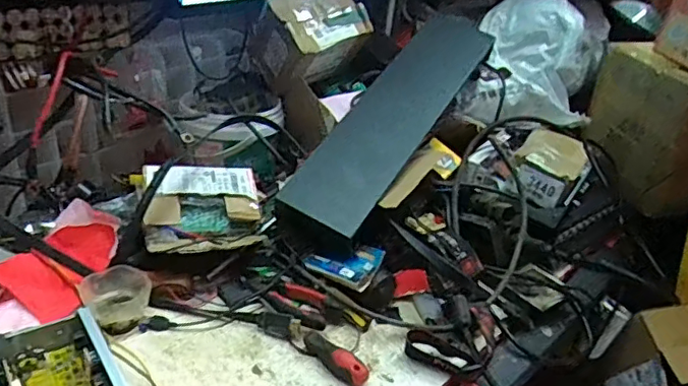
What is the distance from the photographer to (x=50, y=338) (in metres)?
0.546

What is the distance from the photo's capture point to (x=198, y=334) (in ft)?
1.960

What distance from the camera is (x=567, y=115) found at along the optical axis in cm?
87.2

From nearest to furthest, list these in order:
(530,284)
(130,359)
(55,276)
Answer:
(130,359)
(55,276)
(530,284)

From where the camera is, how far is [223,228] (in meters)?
0.696

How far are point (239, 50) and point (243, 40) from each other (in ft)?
0.057

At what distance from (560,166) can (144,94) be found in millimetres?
553

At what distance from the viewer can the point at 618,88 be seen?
83.7cm

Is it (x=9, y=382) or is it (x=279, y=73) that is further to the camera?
(x=279, y=73)

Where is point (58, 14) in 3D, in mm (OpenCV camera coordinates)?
(-340, -213, 693)

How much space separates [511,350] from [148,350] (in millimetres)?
380

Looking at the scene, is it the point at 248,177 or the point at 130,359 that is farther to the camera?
the point at 248,177

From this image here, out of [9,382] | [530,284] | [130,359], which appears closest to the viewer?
[9,382]

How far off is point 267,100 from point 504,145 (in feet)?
1.131

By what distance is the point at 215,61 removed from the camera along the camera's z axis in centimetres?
85.9

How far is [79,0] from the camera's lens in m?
0.701

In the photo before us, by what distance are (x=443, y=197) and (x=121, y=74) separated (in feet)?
1.435

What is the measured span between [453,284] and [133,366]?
331 millimetres

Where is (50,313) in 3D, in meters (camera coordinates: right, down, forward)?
(-0.299, 0.123, 0.590)

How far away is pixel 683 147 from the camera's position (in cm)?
72.0

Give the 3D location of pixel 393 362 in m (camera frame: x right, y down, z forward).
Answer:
(0.050, 0.173, 0.592)

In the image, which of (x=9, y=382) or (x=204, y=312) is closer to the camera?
(x=9, y=382)

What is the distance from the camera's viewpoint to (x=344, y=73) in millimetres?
876
